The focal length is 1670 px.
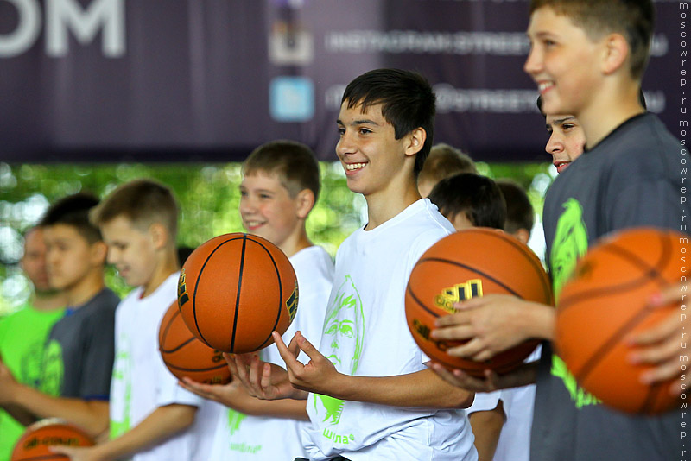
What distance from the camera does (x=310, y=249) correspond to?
9.54 m

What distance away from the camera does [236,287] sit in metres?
7.21

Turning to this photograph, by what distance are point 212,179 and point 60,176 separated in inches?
130

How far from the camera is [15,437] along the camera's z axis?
12.9m

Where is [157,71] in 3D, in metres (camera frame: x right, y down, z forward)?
(-1.55, -1.32, 13.81)

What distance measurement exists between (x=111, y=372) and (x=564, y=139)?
552 cm

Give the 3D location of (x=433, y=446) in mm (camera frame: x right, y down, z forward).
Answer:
(347, 857, 6617)

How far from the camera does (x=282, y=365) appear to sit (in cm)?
897

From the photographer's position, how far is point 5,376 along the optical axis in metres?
11.2

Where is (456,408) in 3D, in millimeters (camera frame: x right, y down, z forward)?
(439, 705, 6602)

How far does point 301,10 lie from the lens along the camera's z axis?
13.9m

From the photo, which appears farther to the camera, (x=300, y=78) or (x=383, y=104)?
(x=300, y=78)

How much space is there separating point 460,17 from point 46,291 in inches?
163

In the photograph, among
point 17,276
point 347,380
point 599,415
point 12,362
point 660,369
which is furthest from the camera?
point 17,276

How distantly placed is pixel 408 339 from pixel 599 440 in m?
1.96

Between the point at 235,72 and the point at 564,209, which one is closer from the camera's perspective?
the point at 564,209

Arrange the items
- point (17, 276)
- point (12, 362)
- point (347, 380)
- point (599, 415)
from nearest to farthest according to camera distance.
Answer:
point (599, 415) < point (347, 380) < point (12, 362) < point (17, 276)

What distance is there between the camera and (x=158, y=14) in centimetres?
1387

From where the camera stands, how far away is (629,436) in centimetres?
467

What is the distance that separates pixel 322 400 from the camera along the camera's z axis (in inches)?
283

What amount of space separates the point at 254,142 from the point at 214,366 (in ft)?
18.3

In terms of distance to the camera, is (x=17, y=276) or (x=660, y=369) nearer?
(x=660, y=369)

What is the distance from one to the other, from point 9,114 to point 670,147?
31.2 feet
